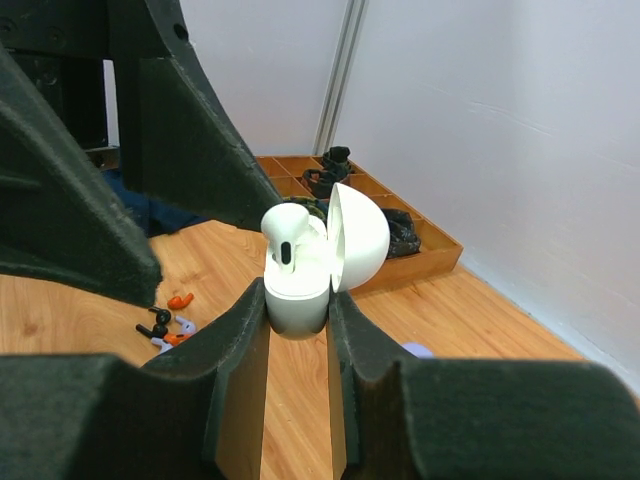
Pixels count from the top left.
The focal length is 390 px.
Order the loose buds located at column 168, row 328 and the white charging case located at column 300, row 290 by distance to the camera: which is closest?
white charging case
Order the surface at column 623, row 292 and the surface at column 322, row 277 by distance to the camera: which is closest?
surface at column 322, row 277
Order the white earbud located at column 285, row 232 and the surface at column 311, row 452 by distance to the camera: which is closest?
white earbud located at column 285, row 232
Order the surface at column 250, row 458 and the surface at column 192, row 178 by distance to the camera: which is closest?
surface at column 250, row 458
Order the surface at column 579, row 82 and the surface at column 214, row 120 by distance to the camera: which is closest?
surface at column 214, row 120
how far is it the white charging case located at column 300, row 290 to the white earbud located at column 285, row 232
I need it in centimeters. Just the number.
2.1
